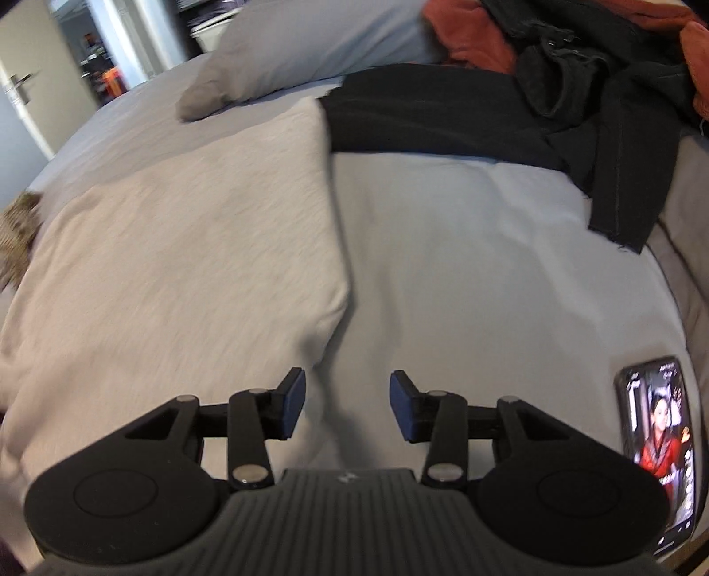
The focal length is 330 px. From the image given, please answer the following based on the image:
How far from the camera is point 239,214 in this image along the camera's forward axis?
32.2cm

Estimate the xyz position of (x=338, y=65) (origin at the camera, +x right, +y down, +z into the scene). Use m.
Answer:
(-0.020, -0.418, 0.498)

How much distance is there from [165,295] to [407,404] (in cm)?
27.0

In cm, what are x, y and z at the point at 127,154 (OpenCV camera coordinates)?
(-49.1, -31.3, 56.6)

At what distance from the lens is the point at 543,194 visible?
0.955ft

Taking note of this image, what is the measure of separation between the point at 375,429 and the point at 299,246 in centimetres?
15.3

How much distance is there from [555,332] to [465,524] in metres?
0.219

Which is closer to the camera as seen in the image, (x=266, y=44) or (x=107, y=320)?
(x=107, y=320)

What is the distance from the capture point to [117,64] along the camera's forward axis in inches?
91.13

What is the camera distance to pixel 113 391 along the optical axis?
0.234 meters

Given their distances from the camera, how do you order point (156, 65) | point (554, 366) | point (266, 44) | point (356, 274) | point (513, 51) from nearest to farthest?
1. point (554, 366)
2. point (356, 274)
3. point (513, 51)
4. point (266, 44)
5. point (156, 65)

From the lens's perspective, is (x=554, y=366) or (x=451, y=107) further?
(x=451, y=107)

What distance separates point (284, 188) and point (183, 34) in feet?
8.421

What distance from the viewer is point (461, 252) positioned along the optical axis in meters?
0.267

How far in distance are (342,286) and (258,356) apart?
7.8 centimetres

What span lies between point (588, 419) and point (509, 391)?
0.216 feet

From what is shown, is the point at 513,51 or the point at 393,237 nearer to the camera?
the point at 393,237

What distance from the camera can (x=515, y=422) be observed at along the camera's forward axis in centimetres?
7.4

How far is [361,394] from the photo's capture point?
0.701ft

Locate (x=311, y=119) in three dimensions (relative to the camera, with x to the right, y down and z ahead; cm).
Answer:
(-4.7, -21.8, 36.8)

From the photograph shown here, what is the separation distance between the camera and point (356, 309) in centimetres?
25.2

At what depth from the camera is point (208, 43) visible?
6.030 ft

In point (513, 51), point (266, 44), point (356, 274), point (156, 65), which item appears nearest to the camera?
point (356, 274)
